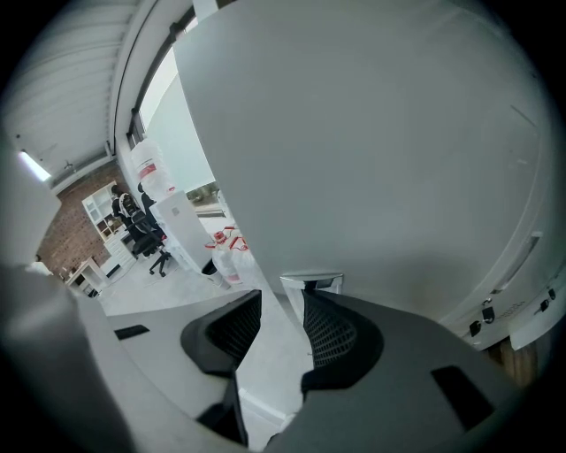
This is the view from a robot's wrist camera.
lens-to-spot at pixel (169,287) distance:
1.192 meters
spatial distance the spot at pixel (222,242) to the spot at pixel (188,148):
1.197 meters
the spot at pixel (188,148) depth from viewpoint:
1.171 meters
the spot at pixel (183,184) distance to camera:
1.596 meters
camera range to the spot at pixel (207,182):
1.361 meters
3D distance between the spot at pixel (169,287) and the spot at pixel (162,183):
1.157 meters
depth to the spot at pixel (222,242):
0.790 meters
